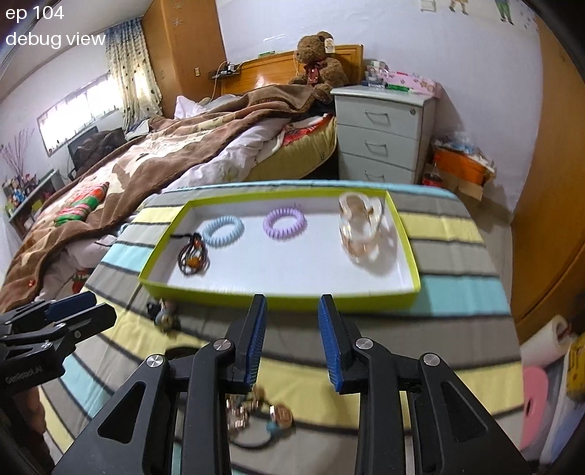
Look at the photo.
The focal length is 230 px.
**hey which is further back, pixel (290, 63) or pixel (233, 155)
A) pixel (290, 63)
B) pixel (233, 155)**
A

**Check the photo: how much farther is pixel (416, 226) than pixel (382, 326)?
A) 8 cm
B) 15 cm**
A

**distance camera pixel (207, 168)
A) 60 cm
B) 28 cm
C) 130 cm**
A

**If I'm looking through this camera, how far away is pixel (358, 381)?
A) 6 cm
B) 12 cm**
A

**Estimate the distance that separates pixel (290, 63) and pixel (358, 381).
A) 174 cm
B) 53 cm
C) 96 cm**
A

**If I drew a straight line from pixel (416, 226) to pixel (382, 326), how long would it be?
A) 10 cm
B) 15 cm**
B

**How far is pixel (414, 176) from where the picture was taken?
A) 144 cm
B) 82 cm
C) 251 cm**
B

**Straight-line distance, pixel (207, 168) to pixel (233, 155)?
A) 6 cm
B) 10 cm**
B

